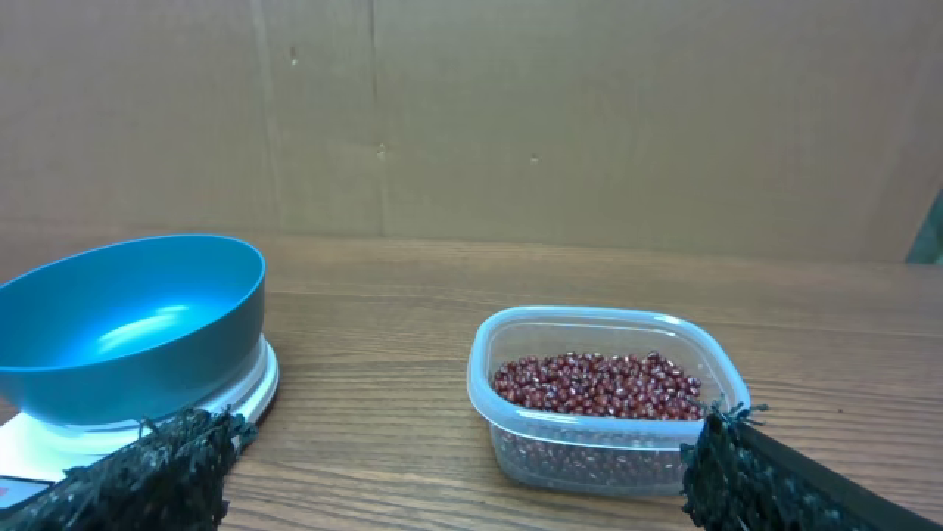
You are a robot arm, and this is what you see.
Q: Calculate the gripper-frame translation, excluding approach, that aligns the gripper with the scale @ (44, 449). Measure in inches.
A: 10.3 in to the left, then 6.1 in down
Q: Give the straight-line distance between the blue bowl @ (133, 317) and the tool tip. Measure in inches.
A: 15.1 in
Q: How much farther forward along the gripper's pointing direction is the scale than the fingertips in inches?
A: 5.7 in
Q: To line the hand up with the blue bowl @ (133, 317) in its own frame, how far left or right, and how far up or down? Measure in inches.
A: 10.4 in to the left, then 4.9 in down
